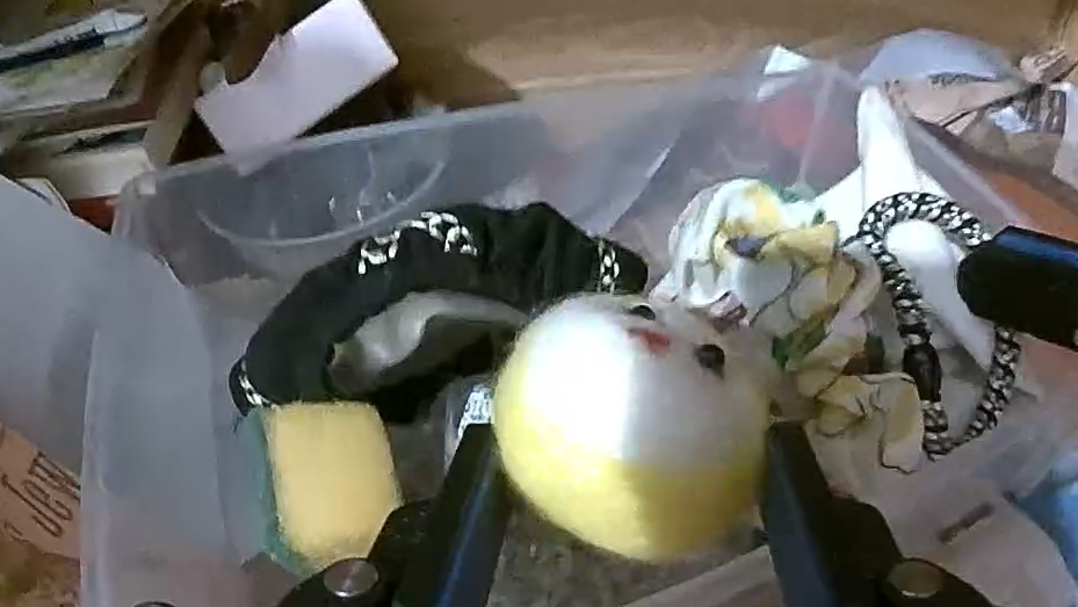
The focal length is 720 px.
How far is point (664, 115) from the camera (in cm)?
25.5
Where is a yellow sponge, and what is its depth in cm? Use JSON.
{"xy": [326, 454], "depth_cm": 12.8}
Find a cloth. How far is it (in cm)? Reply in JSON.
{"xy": [758, 260], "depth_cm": 15.3}
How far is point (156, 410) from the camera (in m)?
0.166
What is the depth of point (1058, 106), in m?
0.434
